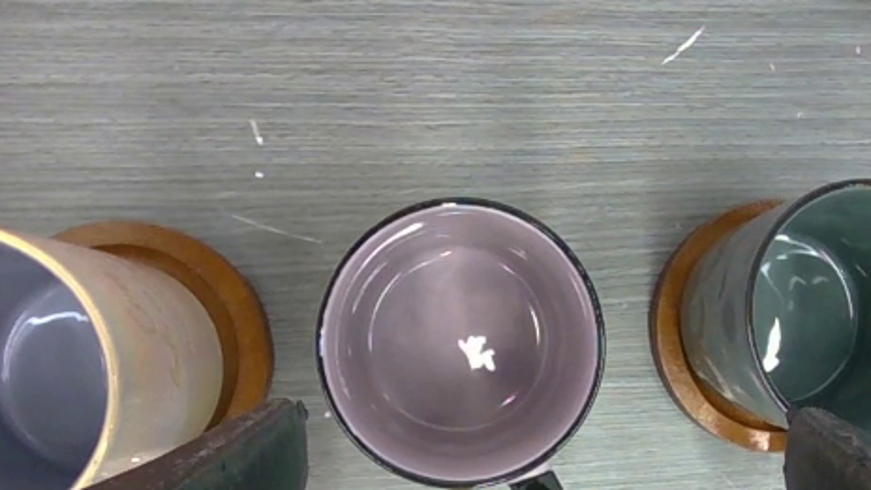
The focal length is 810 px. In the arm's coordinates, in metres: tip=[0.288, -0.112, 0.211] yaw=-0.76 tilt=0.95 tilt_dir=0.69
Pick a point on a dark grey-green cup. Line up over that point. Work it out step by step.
Dark grey-green cup: at (836, 306)
Where the gripper would land: (475, 395)
Offset right in the picture ≈ 0.158 m
Offset up in the picture ≈ 0.038 m
Picture right, in the arm's axes = (cos(yaw), sin(yaw)) = (cos(-0.76), sin(-0.76)) = (0.725, -0.689)
Picture up, in the arm's axes = (-sin(yaw), cos(yaw)) = (0.689, 0.725)
Move = offset right × picture right + offset up × picture up = 0.158 × (0.725, -0.689) + 0.038 × (0.689, 0.725) = (0.141, -0.081) m
New position = tip + move = (0.288, -0.112) + (0.141, -0.081) = (0.429, -0.193) m
Distance to move = √(0.141² + (-0.081)²) = 0.163 m
Lined up to begin with (within 0.02 m)? 0.163 ≥ 0.02, so no
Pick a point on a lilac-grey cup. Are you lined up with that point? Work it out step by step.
Lilac-grey cup: at (460, 314)
Where the gripper would land: (475, 395)
Offset right in the picture ≈ -0.006 m
Offset up in the picture ≈ 0.034 m
Picture right, in the arm's axes = (cos(yaw), sin(yaw)) = (cos(-0.76), sin(-0.76)) = (0.725, -0.689)
Picture up, in the arm's axes = (-sin(yaw), cos(yaw)) = (0.689, 0.725)
Move = offset right × picture right + offset up × picture up = -0.006 × (0.725, -0.689) + 0.034 × (0.689, 0.725) = (0.019, 0.029) m
New position = tip + move = (0.288, -0.112) + (0.019, 0.029) = (0.307, -0.083) m
Distance to move = √(0.019² + 0.029²) = 0.035 m
Lined up (within 0.02 m)? 0.035 ≥ 0.02, so no
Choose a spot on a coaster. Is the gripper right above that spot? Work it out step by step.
Coaster: at (233, 301)
Where the gripper would land: (475, 395)
Offset right in the picture ≈ -0.095 m
Offset up in the picture ≈ 0.036 m
Picture right, in the arm's axes = (cos(yaw), sin(yaw)) = (cos(-0.76), sin(-0.76)) = (0.725, -0.689)
Picture up, in the arm's axes = (-sin(yaw), cos(yaw)) = (0.689, 0.725)
Move = offset right × picture right + offset up × picture up = -0.095 × (0.725, -0.689) + 0.036 × (0.689, 0.725) = (-0.044, 0.092) m
New position = tip + move = (0.288, -0.112) + (-0.044, 0.092) = (0.244, -0.020) m
Distance to move = √((-0.044)² + 0.092²) = 0.102 m
Lined up (within 0.02 m)? 0.102 ≥ 0.02, so no
